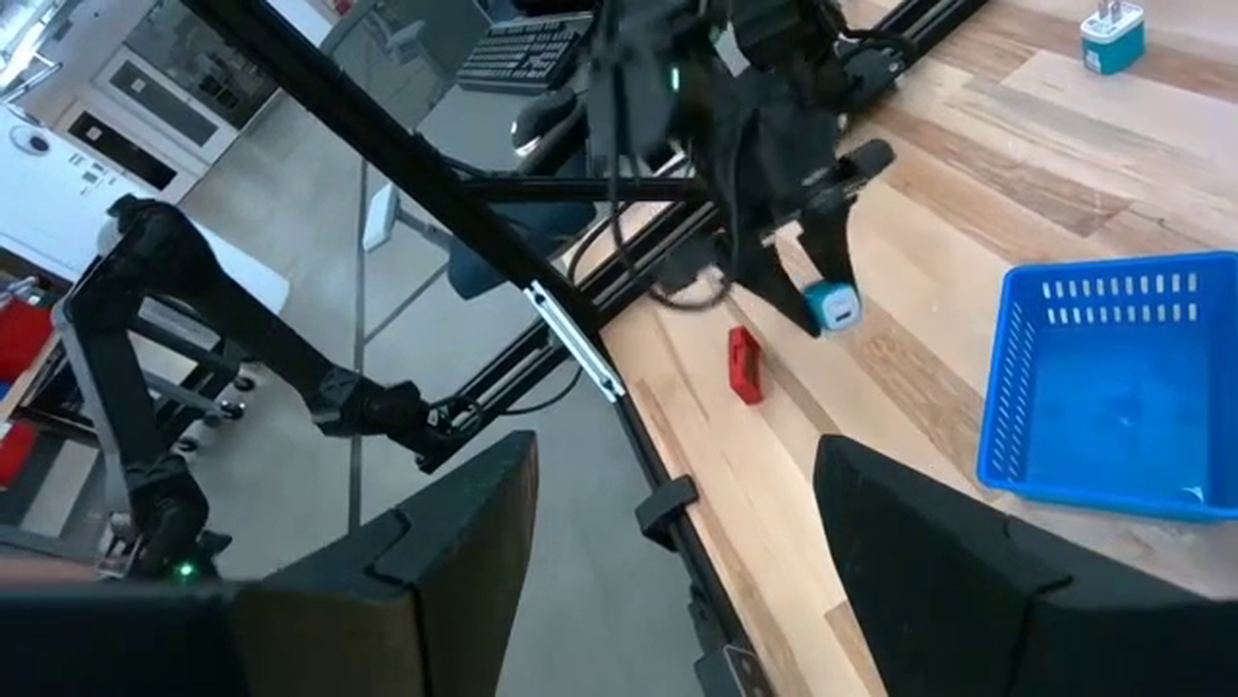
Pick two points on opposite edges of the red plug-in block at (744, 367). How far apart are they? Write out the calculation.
True size: about 6.9 cm
Edge pixels: (741, 326), (747, 403)
Size in pixels = sqrt((747 - 741)^2 + (403 - 326)^2) = 77 px
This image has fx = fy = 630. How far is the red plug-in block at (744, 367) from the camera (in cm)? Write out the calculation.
Depth = focal length * true size / size in pixels = 630 * 6.9 / 77 = 56.5 cm
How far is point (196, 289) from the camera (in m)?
0.620
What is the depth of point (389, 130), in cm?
54.0
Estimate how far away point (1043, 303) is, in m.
0.415
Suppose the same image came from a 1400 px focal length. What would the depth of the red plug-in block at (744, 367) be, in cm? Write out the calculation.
Depth = focal length * true size / size in pixels = 1400 * 6.9 / 77 = 125.5 cm
